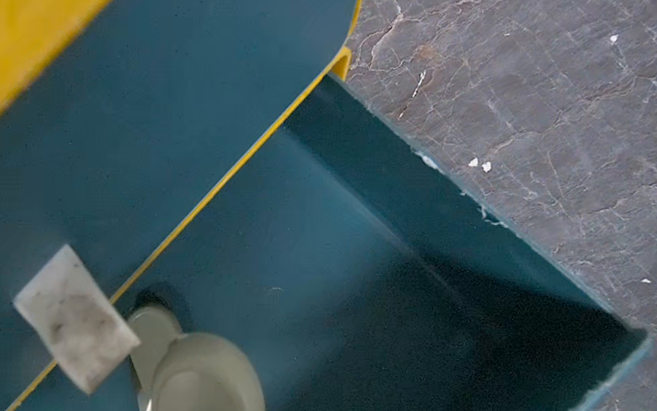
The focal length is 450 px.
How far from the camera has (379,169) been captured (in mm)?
172

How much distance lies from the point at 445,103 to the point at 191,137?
243 millimetres

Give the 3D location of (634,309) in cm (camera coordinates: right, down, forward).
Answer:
(15.3, 5.3, 28.0)

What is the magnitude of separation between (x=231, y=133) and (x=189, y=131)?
1.6 cm

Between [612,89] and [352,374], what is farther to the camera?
[612,89]

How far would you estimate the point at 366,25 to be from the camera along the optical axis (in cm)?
31.5

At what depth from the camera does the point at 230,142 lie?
0.101 meters

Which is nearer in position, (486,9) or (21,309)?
(21,309)

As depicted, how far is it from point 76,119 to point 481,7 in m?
0.314

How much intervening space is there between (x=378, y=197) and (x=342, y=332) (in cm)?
5.4

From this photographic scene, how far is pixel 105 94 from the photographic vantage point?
56 millimetres

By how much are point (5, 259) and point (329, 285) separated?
0.488 feet

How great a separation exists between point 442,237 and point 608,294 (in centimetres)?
15.3

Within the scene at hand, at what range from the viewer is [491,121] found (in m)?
0.304

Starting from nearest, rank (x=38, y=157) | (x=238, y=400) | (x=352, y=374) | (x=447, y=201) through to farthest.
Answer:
(x=38, y=157) → (x=238, y=400) → (x=447, y=201) → (x=352, y=374)

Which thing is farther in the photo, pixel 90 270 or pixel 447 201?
pixel 447 201

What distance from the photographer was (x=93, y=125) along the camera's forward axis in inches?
2.28

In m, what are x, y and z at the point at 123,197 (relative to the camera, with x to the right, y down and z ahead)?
(-0.037, -0.002, 0.076)

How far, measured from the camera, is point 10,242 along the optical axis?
57 mm

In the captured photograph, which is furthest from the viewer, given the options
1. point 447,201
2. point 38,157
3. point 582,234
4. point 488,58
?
point 488,58

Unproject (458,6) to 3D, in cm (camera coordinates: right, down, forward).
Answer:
(7.4, -11.4, 32.4)

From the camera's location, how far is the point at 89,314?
0.070 metres

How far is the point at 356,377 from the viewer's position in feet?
0.619
